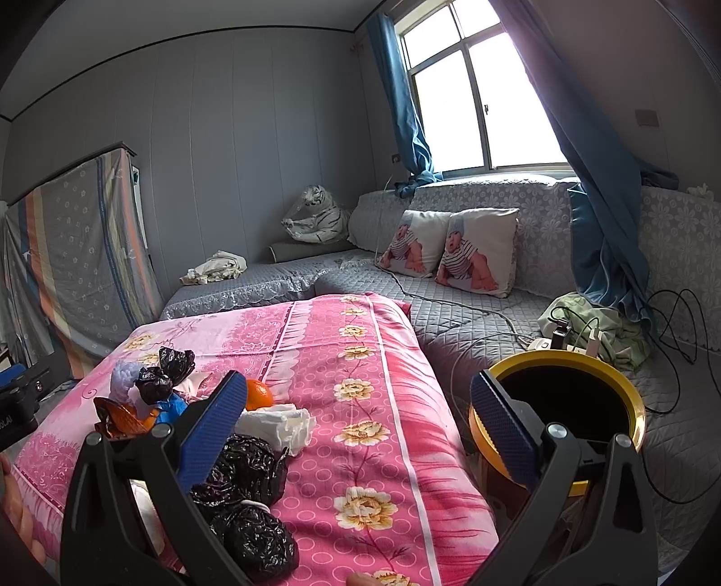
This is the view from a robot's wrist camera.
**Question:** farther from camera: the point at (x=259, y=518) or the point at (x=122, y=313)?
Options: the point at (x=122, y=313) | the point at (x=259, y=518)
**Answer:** the point at (x=122, y=313)

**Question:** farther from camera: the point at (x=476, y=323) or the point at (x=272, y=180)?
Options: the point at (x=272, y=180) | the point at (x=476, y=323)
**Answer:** the point at (x=272, y=180)

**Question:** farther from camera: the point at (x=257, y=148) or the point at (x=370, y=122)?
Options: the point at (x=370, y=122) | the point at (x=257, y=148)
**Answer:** the point at (x=370, y=122)

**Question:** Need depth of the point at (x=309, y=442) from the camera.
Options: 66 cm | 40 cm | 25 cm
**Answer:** 25 cm

